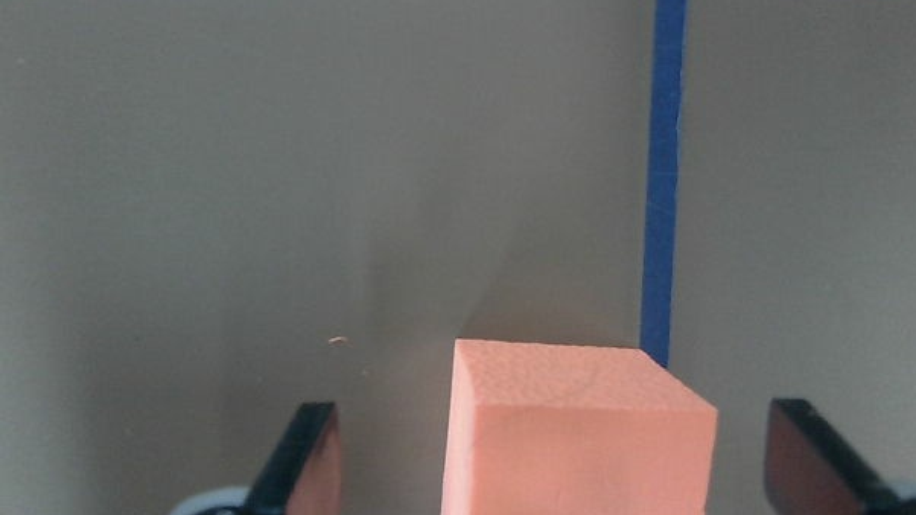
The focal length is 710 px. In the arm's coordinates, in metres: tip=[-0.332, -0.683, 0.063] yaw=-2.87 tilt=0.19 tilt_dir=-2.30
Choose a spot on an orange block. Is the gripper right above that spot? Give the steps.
Orange block: pixel (580, 448)
Going straight down, the gripper lands at: (550, 422)
Offset right in the picture ≈ 0.007 m
Offset up in the picture ≈ -0.006 m
Picture right, in the arm's axes = (cos(yaw), sin(yaw)) = (cos(-2.87), sin(-2.87)) = (-0.963, -0.268)
Picture up, in the arm's axes = (-sin(yaw), cos(yaw)) = (0.268, -0.963)
Move = offset right · picture right + offset up · picture up = 0.007 · (-0.963, -0.268) + (-0.006) · (0.268, -0.963) = (-0.008, 0.004) m
Target = tip + move = (-0.332, -0.683) + (-0.008, 0.004) = (-0.340, -0.679) m
Length of the move = √((-0.008)² + 0.004²) = 0.009 m
Lined up (within 0.02 m)? 0.009 < 0.02, so yes
